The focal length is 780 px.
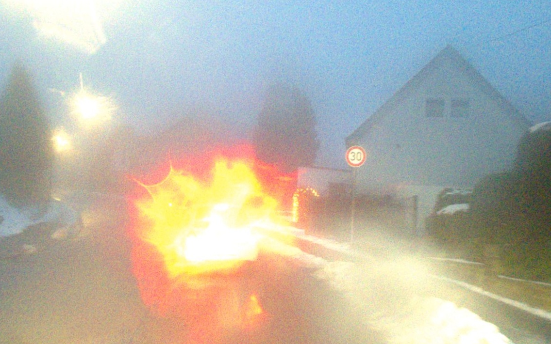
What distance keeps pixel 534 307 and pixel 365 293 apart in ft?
9.14

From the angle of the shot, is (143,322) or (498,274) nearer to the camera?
(143,322)

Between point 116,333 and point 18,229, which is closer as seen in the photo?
point 116,333

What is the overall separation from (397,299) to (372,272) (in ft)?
11.0

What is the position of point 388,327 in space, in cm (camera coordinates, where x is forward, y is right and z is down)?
(954, 138, 182)

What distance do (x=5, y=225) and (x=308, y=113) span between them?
13058 mm

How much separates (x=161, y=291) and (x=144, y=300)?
4.74ft

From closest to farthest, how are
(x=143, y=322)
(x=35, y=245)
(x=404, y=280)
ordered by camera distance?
(x=143, y=322) < (x=404, y=280) < (x=35, y=245)

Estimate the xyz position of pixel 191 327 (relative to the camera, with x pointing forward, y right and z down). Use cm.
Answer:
(936, -101, 178)

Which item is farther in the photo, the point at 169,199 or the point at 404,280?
the point at 169,199

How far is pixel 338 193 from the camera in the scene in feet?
75.2

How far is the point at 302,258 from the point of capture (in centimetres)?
1939

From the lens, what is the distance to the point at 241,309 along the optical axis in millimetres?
11012

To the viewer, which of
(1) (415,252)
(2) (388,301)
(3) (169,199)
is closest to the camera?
(2) (388,301)

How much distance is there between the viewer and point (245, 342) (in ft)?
27.8

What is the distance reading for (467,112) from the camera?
1543 inches

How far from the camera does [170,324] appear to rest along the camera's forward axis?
378 inches

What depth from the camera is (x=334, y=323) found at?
9.70 metres

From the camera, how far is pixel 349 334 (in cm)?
893

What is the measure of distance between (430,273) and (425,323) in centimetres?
715

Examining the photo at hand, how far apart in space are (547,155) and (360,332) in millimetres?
3746

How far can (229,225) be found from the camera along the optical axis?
52.4 feet

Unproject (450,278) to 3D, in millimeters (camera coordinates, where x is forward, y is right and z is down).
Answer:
(14412, 3233, 1882)
